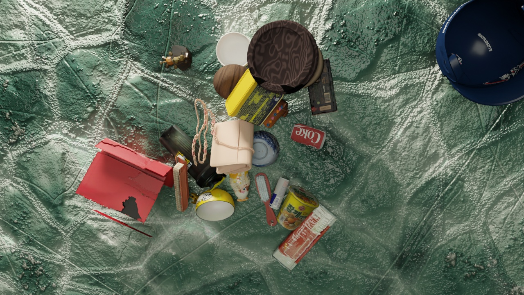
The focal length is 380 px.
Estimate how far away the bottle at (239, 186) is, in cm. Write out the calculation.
Edge pixels: (239, 172), (239, 201)
Actual span across the line of sight ≈ 8.7 cm
Apparent span = 201 − 172 = 29 px
Distance from the camera = focal length × actual span ÷ apparent span = 380 × 8.7 ÷ 29 = 114.0 cm
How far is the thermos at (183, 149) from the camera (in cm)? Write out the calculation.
Edge pixels: (168, 128), (218, 185)
Actual span across the line of sight ≈ 22.6 cm
Apparent span = √((218 − 168)² + (185 − 128)²) = 76 px
Distance from the camera = focal length × actual span ÷ apparent span = 380 × 22.6 ÷ 76 = 113.0 cm
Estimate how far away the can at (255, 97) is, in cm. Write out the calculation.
Edge pixels: (255, 80), (229, 115)
Actual span across the line of sight ≈ 12.2 cm
Apparent span = √((255 − 229)² + (115 − 80)²) = 44 px
Distance from the camera = focal length × actual span ÷ apparent span = 380 × 12.2 ÷ 44 = 105.4 cm
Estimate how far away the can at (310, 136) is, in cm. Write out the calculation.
Edge pixels: (292, 130), (324, 141)
Actual span across the line of sight ≈ 9.9 cm
Apparent span = √((324 − 292)² + (141 − 130)²) = 34 px
Distance from the camera = focal length × actual span ÷ apparent span = 380 × 9.9 ÷ 34 = 110.6 cm
